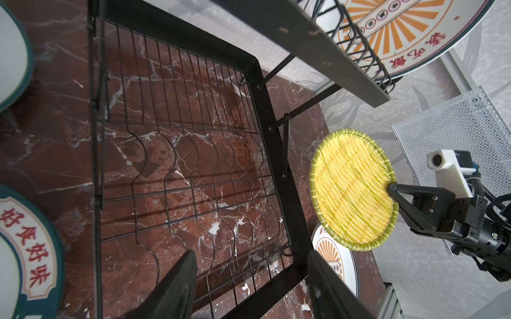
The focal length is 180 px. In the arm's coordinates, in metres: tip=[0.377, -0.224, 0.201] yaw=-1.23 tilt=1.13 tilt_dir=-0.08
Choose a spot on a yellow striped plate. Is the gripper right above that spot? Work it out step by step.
Yellow striped plate: at (352, 171)
Going straight down, the gripper lands at: (156, 262)
Offset right in the picture ≈ 0.224 m
Offset up in the picture ≈ 0.122 m
Picture right, in the arm's axes = (cos(yaw), sin(yaw)) = (cos(-1.23), sin(-1.23)) = (0.334, -0.942)
Picture up, in the arm's axes = (-sin(yaw), cos(yaw)) = (0.942, 0.334)
Move = offset right × picture right + offset up × picture up = 0.224 × (0.334, -0.942) + 0.122 × (0.942, 0.334) = (0.190, -0.170) m
Target = tip + move = (0.377, -0.224) + (0.190, -0.170) = (0.567, -0.394) m
Length of the move = √(0.190² + (-0.170)²) = 0.255 m
Lined up (within 0.02 m)? 0.255 ≥ 0.02, so no
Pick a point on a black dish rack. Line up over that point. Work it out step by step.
Black dish rack: at (151, 54)
Going straight down, the gripper lands at: (156, 262)
Offset right in the picture ≈ -0.081 m
Offset up in the picture ≈ 0.297 m
Picture right, in the arm's axes = (cos(yaw), sin(yaw)) = (cos(-1.23), sin(-1.23)) = (0.334, -0.942)
Picture up, in the arm's axes = (-sin(yaw), cos(yaw)) = (0.942, 0.334)
Move = offset right × picture right + offset up × picture up = -0.081 × (0.334, -0.942) + 0.297 × (0.942, 0.334) = (0.253, 0.175) m
Target = tip + move = (0.377, -0.224) + (0.253, 0.175) = (0.630, -0.049) m
Length of the move = √(0.253² + 0.175²) = 0.308 m
Already lined up (within 0.02 m)? 0.308 ≥ 0.02, so no
